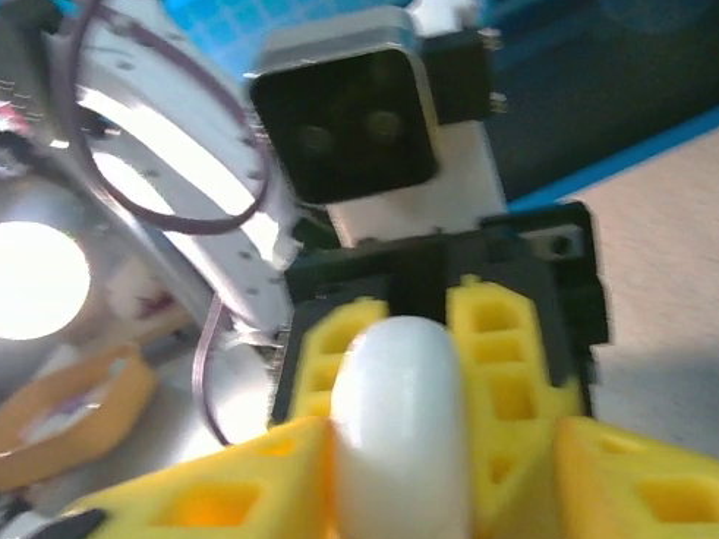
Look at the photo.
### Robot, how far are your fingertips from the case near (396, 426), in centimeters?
Looks like 1.5 centimeters.

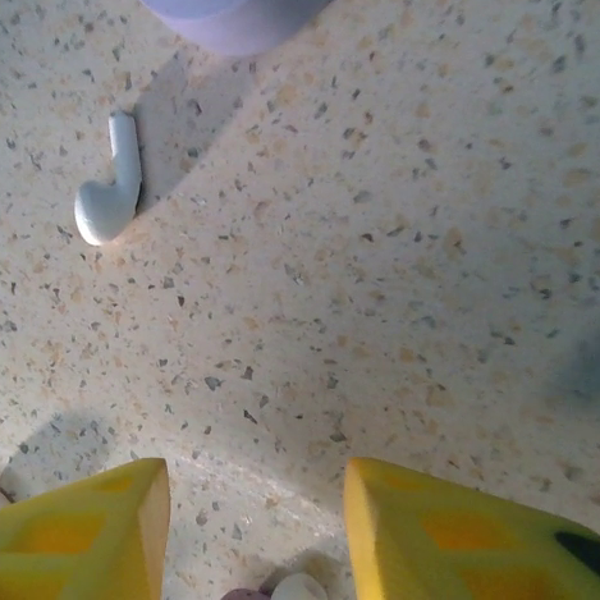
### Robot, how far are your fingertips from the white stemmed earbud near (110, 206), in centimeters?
Looks like 7.1 centimeters.

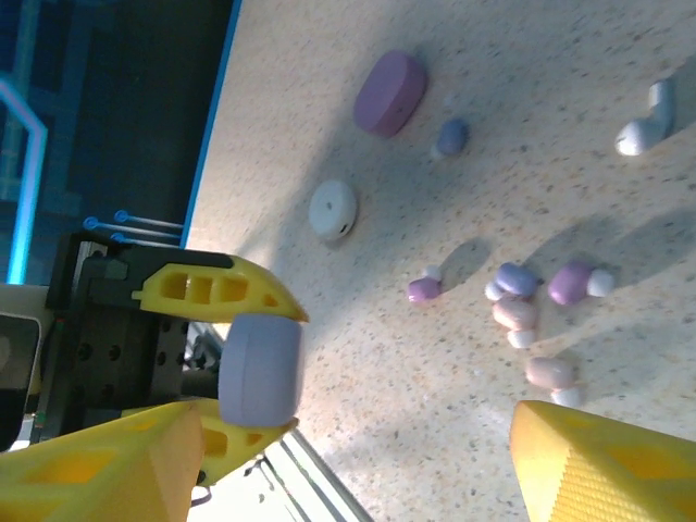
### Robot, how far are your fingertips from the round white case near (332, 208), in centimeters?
Looks like 25.3 centimeters.

